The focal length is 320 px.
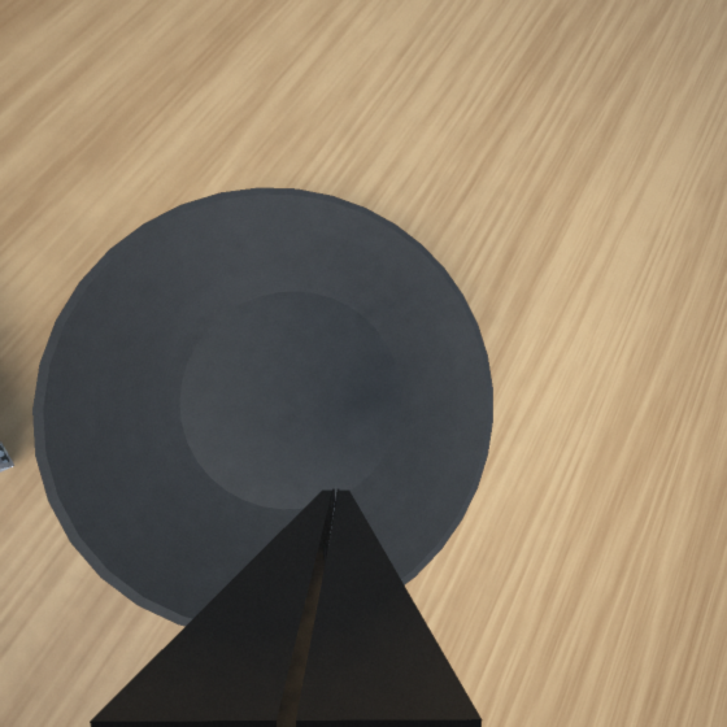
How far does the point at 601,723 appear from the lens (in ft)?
0.58

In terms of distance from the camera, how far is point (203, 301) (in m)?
0.14

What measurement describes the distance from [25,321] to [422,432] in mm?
179

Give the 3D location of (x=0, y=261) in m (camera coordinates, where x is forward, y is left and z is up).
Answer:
(0.130, 0.149, 0.042)

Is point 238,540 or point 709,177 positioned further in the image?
point 709,177

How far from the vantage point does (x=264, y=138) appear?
0.16m

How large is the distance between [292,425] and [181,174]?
0.13 m

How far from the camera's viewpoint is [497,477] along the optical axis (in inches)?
6.96

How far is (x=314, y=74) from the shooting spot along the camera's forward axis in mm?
173

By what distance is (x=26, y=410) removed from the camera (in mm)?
128

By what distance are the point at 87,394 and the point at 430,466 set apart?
144 mm

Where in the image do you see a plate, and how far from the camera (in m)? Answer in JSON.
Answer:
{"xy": [257, 392], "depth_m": 0.146}

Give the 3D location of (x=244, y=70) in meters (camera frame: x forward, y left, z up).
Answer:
(0.163, 0.061, 0.151)

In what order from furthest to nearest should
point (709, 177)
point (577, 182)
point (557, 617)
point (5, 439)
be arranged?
point (709, 177)
point (577, 182)
point (557, 617)
point (5, 439)

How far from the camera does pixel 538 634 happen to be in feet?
0.57

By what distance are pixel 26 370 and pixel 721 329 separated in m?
0.41

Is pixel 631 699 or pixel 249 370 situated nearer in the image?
pixel 249 370

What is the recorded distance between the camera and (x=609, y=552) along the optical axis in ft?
0.62
